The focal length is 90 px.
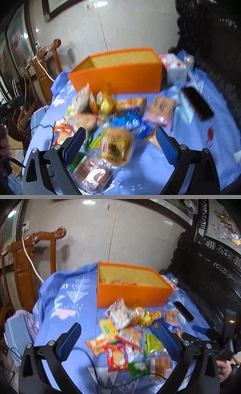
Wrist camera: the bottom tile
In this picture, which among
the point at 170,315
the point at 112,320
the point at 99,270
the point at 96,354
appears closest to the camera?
the point at 96,354

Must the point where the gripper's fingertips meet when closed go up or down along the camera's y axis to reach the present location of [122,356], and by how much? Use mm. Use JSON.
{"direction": "down", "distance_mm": 121}

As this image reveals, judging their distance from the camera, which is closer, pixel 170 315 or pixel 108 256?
pixel 170 315

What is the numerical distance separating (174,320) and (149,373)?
25.2 cm

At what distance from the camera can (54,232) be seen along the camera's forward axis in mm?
279

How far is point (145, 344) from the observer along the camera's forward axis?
26.8 cm

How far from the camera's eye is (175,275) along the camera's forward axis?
644 mm

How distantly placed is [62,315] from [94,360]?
199mm

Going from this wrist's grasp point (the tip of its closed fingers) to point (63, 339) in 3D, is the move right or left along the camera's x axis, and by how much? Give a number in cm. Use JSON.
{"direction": "left", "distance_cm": 5.1}

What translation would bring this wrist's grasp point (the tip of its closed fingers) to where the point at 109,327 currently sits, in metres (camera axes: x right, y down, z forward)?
(-0.030, 0.058, 0.145)

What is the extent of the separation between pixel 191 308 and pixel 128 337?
500 millimetres

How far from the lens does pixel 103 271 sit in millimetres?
481

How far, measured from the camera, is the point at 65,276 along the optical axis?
1.490 feet

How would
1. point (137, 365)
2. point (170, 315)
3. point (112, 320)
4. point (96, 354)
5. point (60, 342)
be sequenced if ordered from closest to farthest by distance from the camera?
point (60, 342) < point (137, 365) < point (96, 354) < point (112, 320) < point (170, 315)

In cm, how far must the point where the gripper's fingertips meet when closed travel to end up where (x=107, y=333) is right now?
14.7

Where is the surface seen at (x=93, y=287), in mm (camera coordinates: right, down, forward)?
(-133, -50, 461)

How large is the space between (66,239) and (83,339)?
0.56 metres

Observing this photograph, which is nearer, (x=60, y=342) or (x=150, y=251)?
(x=60, y=342)

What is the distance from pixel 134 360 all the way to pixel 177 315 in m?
0.29

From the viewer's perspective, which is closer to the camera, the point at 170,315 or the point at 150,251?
the point at 170,315

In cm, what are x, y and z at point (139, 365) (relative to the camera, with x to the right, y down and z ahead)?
(5.3, 17.4, 18.5)

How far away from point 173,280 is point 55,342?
70.7cm

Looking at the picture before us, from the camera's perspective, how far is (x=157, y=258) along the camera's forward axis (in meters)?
0.62

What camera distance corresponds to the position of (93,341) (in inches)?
9.28

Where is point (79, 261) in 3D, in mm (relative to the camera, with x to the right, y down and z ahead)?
(-263, -239, 543)

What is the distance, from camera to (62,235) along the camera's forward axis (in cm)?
30.4

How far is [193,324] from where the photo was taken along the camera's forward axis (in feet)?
1.22
